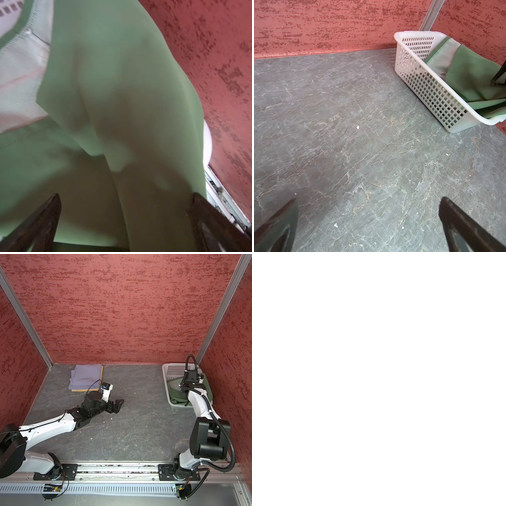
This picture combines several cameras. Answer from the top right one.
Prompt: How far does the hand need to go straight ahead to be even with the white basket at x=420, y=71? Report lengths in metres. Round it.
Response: 0.35 metres

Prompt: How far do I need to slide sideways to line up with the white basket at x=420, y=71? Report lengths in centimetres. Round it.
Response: right 15 centimetres

